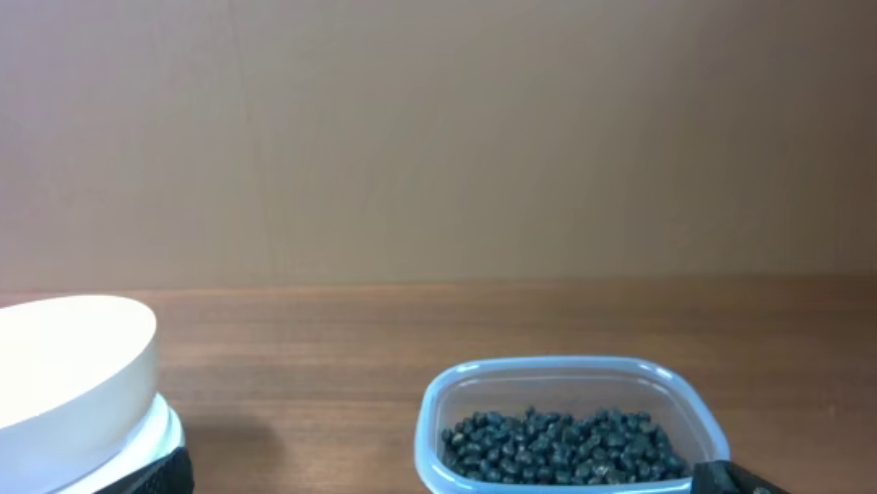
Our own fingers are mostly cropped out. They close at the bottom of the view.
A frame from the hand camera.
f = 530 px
How far from the tips of my gripper is the white bowl @ (44,363)?
A) 82.8 centimetres
B) 41.2 centimetres
Answer: B
